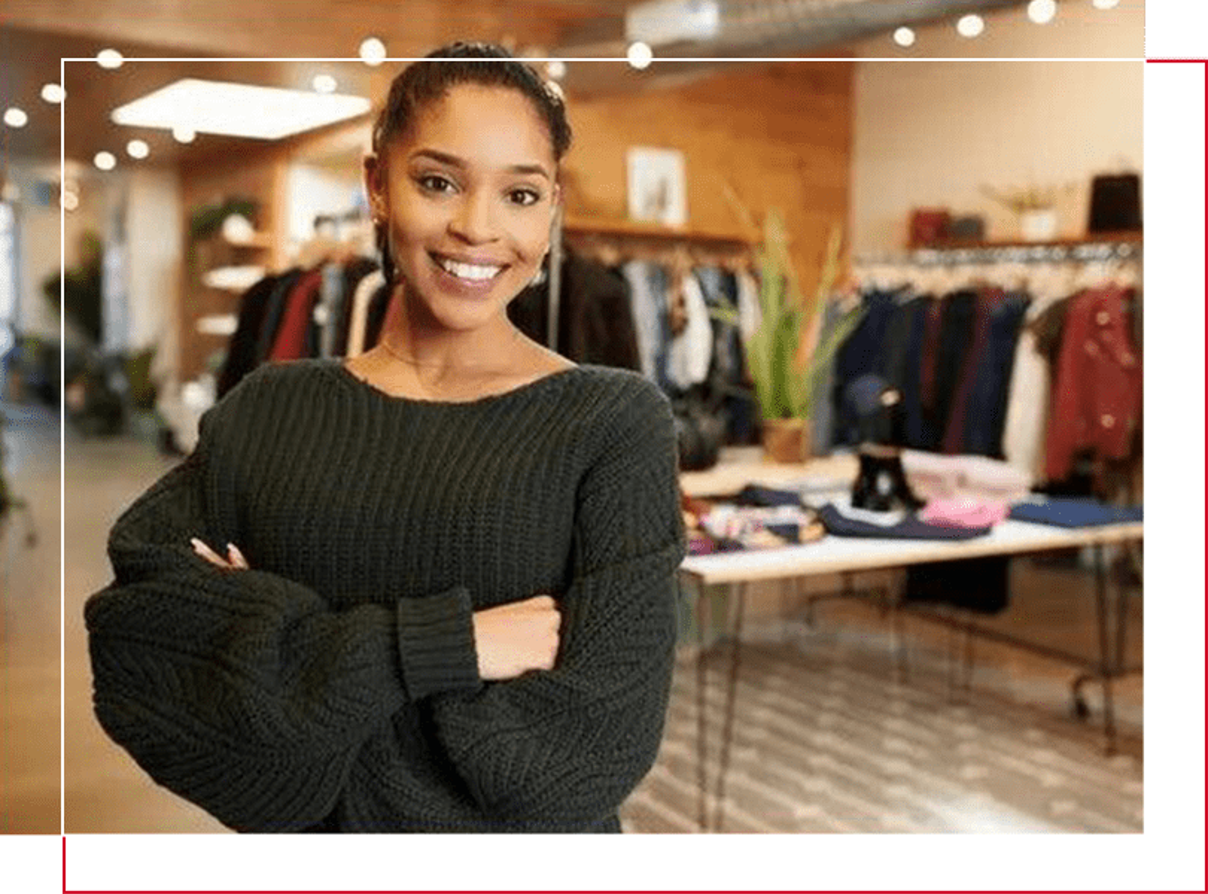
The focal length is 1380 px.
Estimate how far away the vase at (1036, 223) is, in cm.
587.1
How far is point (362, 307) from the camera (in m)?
3.000
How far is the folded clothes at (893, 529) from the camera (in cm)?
297.3
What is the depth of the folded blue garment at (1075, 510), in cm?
328.9
